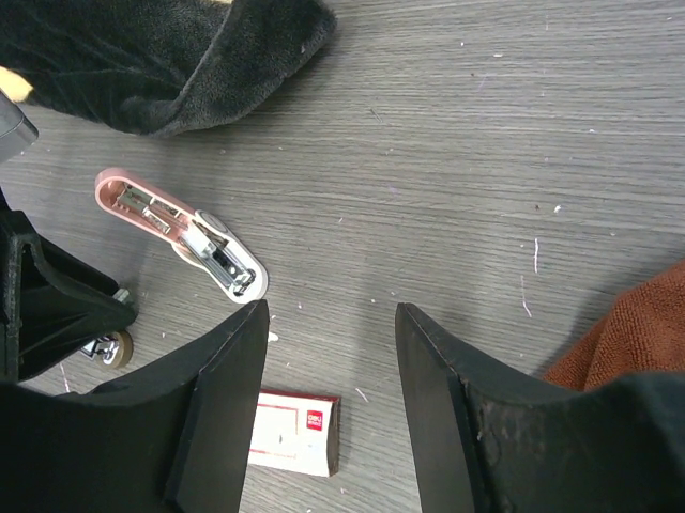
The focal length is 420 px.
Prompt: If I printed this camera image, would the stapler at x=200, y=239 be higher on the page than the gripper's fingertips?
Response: Yes.

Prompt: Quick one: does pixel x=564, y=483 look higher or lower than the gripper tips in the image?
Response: In the image, pixel x=564, y=483 appears lower than the gripper tips.

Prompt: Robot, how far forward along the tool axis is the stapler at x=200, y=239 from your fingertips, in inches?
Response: The stapler at x=200, y=239: 3.7 in.

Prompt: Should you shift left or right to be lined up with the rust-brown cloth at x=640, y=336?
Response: Pretty sure it's right.

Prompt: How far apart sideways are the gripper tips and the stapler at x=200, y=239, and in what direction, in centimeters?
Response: Just about 8.2 cm to the left.

